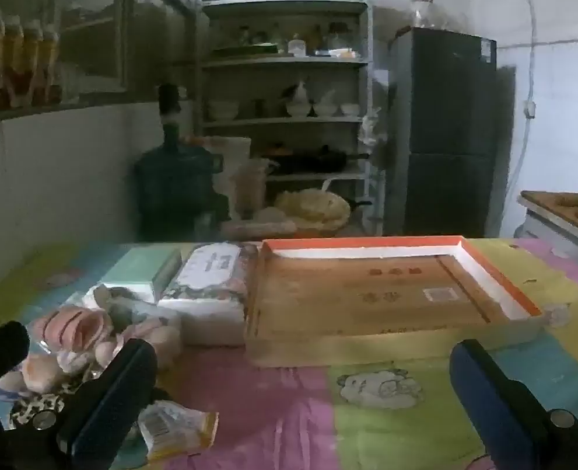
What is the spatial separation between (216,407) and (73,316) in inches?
5.35

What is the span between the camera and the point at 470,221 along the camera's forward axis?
2.076 metres

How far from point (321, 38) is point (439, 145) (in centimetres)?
103.5

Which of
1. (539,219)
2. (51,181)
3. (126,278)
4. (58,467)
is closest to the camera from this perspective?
(58,467)

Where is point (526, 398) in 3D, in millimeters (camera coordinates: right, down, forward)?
(59, 41, 68)

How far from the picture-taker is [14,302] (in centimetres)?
39.8

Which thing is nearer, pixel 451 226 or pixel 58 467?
pixel 58 467

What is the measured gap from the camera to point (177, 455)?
195mm

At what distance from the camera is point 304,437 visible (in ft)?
0.751

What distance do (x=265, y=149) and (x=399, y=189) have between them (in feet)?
2.812

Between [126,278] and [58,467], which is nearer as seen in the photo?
[58,467]

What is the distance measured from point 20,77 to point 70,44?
38.4cm

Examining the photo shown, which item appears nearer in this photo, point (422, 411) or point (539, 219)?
point (422, 411)

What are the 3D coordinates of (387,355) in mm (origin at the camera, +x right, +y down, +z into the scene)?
(86, 106, 296)

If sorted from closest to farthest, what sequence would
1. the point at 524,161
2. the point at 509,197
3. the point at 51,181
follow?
1. the point at 51,181
2. the point at 524,161
3. the point at 509,197

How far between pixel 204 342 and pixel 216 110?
187.8 centimetres

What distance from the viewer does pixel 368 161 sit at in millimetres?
2131

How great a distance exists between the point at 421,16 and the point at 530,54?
2.389 feet

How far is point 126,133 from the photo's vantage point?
1022mm

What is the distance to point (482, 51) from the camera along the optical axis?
1.609 metres

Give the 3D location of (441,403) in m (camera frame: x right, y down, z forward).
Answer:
(0.121, 0.135, 0.248)

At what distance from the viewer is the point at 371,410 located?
25.1cm

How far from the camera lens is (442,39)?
1.611 meters
